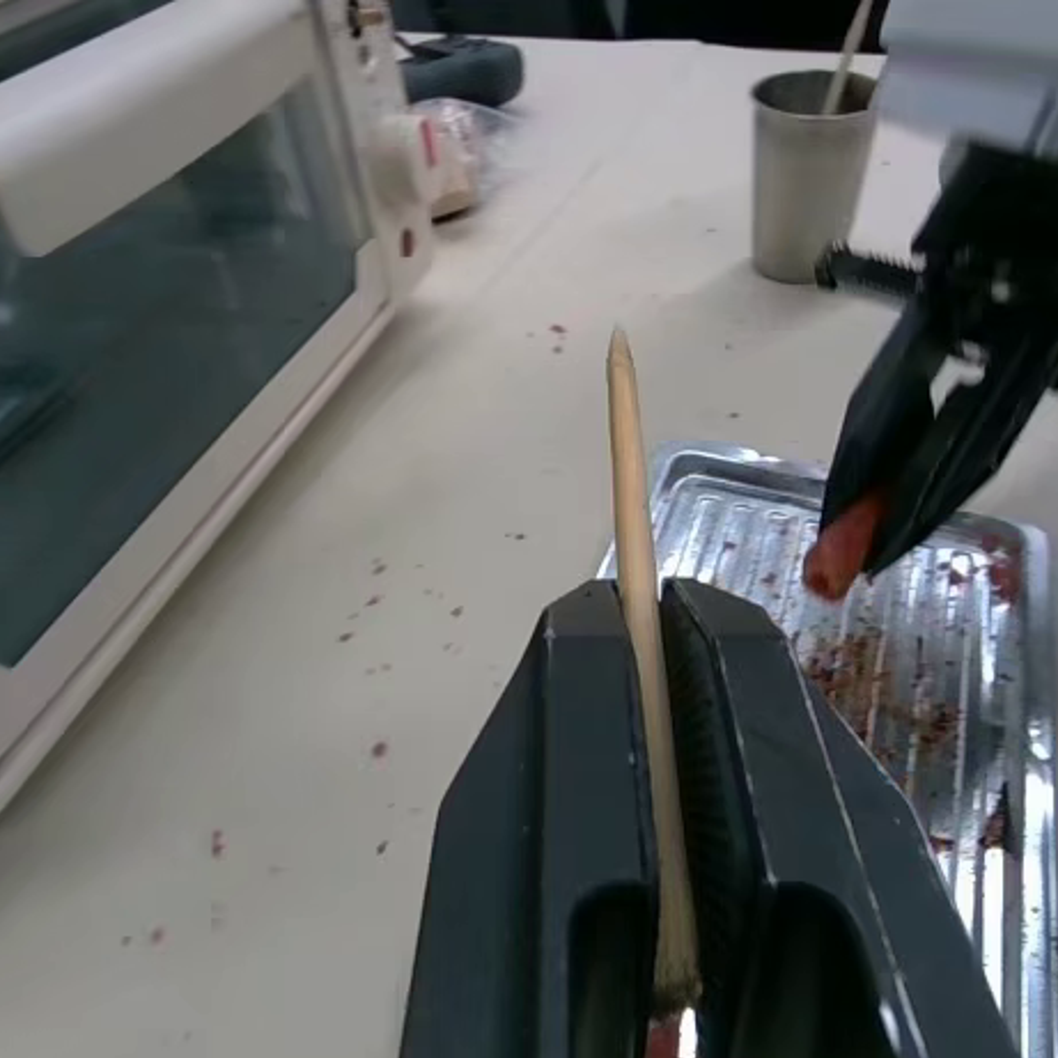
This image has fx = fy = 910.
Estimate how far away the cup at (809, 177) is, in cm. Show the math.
Actual size ~ 5.0 cm
Endpoints: (753, 177), (861, 177)
Size in pixels = 861 - 753 = 108 px
Distance from the camera = focal length * actual size / size in pixels = 910 * 5.0 / 108 = 42.1 cm
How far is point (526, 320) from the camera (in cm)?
43.8
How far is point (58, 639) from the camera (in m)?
0.266
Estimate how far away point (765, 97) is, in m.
0.442
